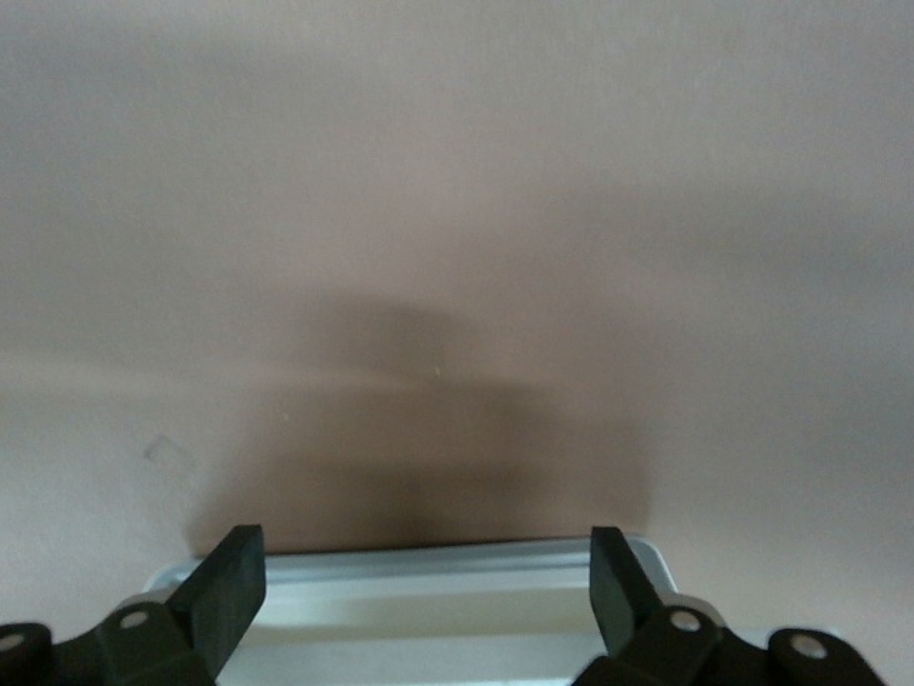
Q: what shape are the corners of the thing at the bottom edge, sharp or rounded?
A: The visible corners are rounded.
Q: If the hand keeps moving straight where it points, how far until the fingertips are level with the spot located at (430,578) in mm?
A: Approximately 138mm.
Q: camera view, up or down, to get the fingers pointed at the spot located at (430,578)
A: Down.
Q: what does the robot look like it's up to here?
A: It looks like the gripper is positioned over a pale container, possibly to pick it up or move it, though a single frame doesn't confirm that.
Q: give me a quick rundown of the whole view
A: Most of the frame is a plain, greyish-beige surface with soft brownish shadows across the middle. At the bottom, two black gripper fingers with round fasteners sit on either side of a pale, shallow tray-like object that's cut off by the frame.
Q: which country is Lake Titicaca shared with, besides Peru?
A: Lake Titicaca is shared with Bolivia.
